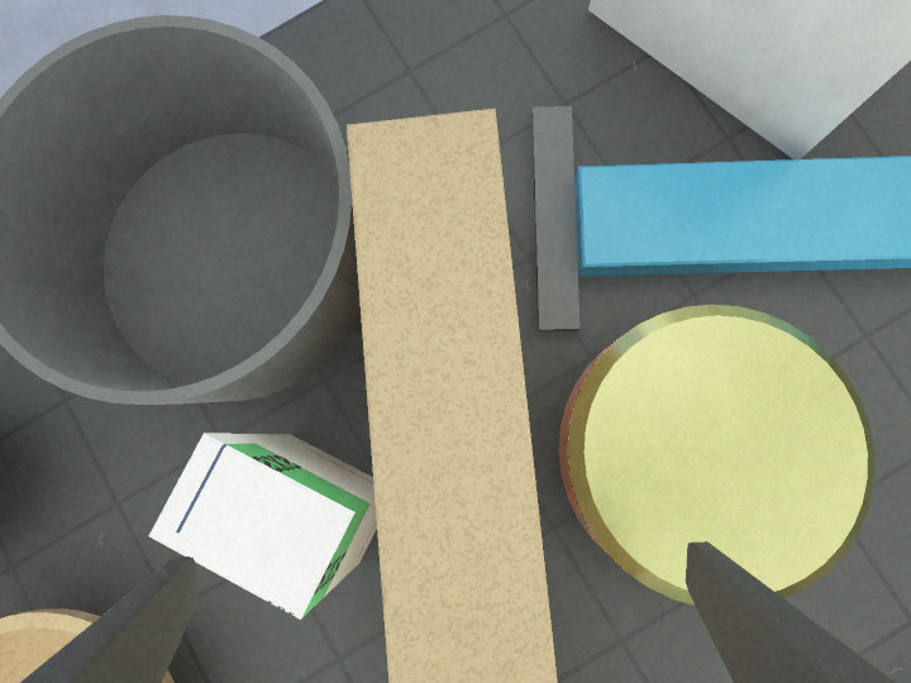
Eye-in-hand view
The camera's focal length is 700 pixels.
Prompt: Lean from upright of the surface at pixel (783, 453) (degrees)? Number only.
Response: 90

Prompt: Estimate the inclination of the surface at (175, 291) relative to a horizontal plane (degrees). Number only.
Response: 0

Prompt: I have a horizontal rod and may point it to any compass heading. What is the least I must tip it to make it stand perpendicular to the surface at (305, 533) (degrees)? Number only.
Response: 90

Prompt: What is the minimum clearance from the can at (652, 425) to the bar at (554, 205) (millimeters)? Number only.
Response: 10

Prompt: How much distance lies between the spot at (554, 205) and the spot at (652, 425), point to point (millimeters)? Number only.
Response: 83

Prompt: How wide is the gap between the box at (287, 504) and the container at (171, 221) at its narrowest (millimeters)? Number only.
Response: 11

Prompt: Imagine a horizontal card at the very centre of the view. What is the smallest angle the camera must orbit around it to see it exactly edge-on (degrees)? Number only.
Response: 82

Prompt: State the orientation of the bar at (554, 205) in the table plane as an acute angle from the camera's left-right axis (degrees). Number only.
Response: 89

